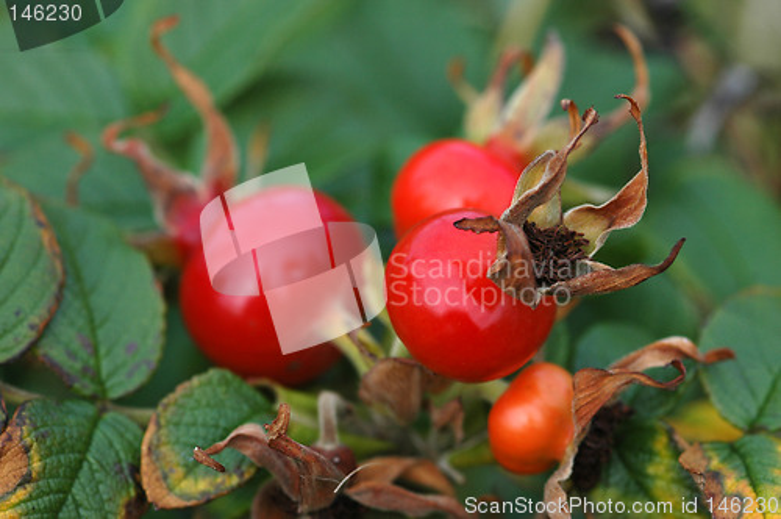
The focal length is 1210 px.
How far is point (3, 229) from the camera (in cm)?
15.8
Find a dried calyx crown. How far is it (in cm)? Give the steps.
Pixel: (569, 233)
Edge pixels: (508, 293), (644, 130)
Size in the image = √((644 − 508)² + (293 − 130)²) = 212 px
Real size ≈ 2.4 cm
Distance = focal length × real size ÷ size in the image = 1210 × 2.4 ÷ 212 = 13.7 cm
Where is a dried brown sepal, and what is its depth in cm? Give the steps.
Pixel: (208, 113)
Edge pixels: (161, 19), (231, 186)
Size in the image = √((231 − 161)² + (186 − 19)²) = 181 px
Real size ≈ 2.8 cm
Distance = focal length × real size ÷ size in the image = 1210 × 2.8 ÷ 181 = 18.7 cm
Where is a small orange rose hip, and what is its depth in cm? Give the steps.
Pixel: (533, 419)
Edge pixels: (514, 471), (553, 365)
Size in the image = √((553 − 514)² + (471 − 365)²) = 113 px
Real size ≈ 1.3 cm
Distance = focal length × real size ÷ size in the image = 1210 × 1.3 ÷ 113 = 13.9 cm
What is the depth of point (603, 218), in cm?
14.2
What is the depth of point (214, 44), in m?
0.22
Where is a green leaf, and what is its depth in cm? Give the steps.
Pixel: (102, 310)
Edge pixels: (88, 213), (113, 397)
Size in the image = √((113 − 88)² + (397 − 213)²) = 186 px
Real size ≈ 2.5 cm
Distance = focal length × real size ÷ size in the image = 1210 × 2.5 ÷ 186 = 16.3 cm
